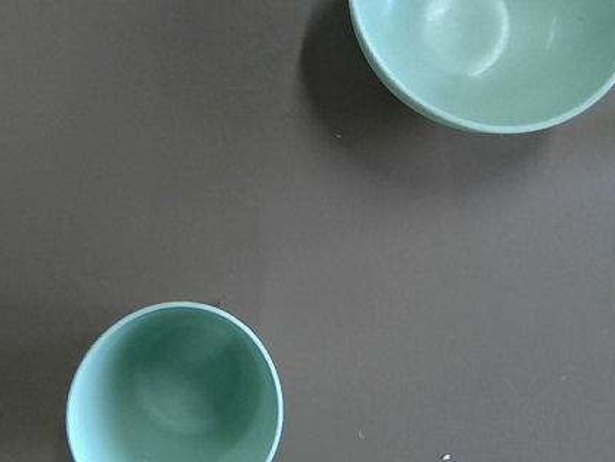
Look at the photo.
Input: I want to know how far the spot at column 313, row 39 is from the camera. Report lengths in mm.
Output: 336 mm
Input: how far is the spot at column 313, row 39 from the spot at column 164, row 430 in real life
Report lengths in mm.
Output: 204 mm
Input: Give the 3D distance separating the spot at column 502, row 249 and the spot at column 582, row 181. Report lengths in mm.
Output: 56 mm
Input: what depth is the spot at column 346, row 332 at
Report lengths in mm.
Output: 331 mm
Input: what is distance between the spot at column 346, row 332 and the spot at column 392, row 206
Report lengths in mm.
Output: 67 mm
